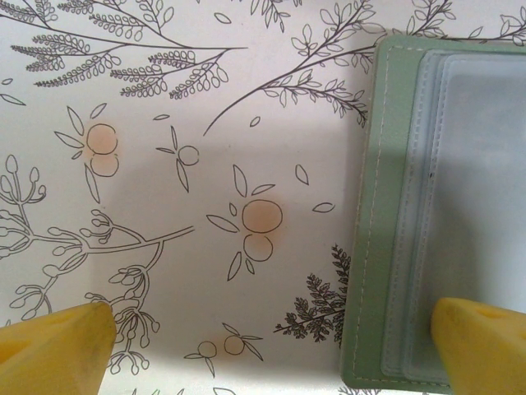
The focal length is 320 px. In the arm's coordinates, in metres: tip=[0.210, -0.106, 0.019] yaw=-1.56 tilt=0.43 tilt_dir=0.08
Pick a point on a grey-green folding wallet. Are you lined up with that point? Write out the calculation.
Grey-green folding wallet: at (440, 232)
Where the gripper would land: (272, 304)
Offset right in the image ≈ 0.050 m
Offset up in the image ≈ 0.023 m
Image right, in the arm's axes = (cos(yaw), sin(yaw)) = (cos(-1.56), sin(-1.56)) = (0.011, -1.000)
Image up, in the arm's axes = (-sin(yaw), cos(yaw)) = (1.000, 0.011)
Move = offset right × image right + offset up × image up = 0.050 × (0.011, -1.000) + 0.023 × (1.000, 0.011) = (0.024, -0.050) m
Target = tip + move = (0.210, -0.106) + (0.024, -0.050) = (0.234, -0.156) m
Length of the move = √(0.024² + (-0.050)²) = 0.055 m
Lined up (within 0.02 m)? 0.055 ≥ 0.02, so no
